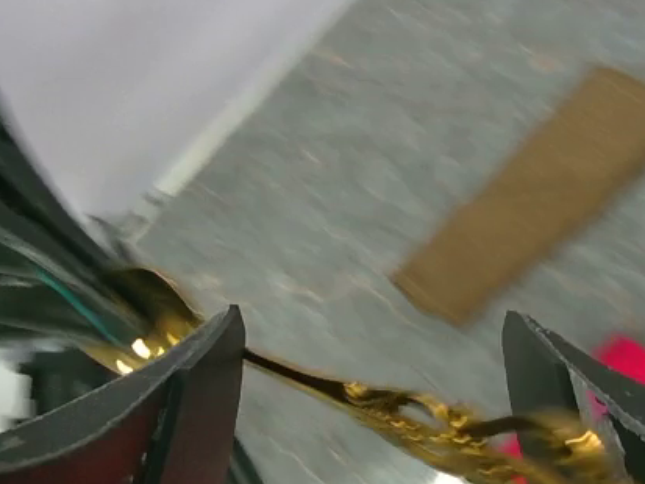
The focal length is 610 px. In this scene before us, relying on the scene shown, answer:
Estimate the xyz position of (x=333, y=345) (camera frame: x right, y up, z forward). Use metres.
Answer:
(0.010, -0.089, 0.529)

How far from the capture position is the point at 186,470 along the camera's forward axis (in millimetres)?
107

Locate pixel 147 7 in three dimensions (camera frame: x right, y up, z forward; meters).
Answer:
(-0.191, 0.259, 0.692)

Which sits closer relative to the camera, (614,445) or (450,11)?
(614,445)

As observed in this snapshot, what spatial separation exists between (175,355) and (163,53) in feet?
2.233

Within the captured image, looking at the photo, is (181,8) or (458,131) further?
(181,8)

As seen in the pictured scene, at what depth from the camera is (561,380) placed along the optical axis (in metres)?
0.102

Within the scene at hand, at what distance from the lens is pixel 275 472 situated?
1.679 feet

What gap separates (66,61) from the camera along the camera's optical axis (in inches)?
26.92

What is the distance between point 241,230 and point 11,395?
0.826 ft

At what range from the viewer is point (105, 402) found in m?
0.096

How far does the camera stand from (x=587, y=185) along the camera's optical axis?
1.525 feet

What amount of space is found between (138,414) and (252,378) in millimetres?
480

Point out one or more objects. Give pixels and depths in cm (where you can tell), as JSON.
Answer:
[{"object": "case", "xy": [542, 194], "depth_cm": 48.2}, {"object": "ornate handle", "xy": [417, 417]}]

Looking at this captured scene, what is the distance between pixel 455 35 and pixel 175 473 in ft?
1.858

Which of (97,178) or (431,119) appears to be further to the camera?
(97,178)

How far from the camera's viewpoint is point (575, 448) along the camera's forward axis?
9.5 centimetres

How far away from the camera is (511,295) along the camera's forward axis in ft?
1.529
